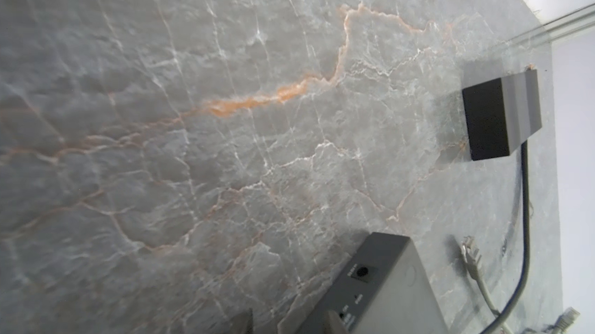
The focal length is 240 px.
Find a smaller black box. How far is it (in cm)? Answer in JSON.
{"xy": [503, 114], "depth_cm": 20.6}
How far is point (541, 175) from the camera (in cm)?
40.0
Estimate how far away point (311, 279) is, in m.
0.12
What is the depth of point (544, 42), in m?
0.43
